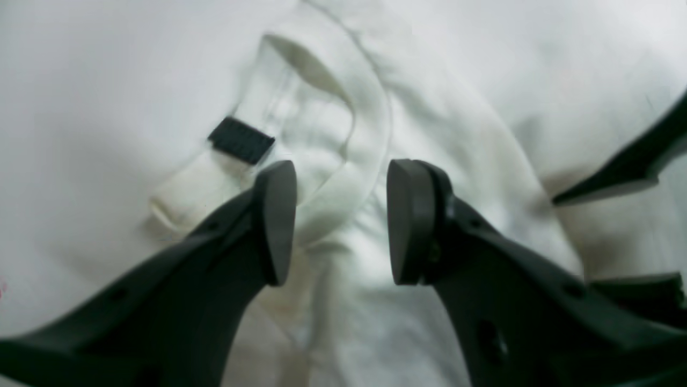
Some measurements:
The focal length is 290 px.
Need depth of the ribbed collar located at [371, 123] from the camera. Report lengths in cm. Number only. 19.8
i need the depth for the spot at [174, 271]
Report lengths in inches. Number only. 2.5
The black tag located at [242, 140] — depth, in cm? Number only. 21.4
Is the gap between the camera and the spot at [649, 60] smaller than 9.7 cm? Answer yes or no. no
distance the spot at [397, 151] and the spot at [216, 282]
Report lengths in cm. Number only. 15.1
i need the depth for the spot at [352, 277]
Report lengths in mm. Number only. 201
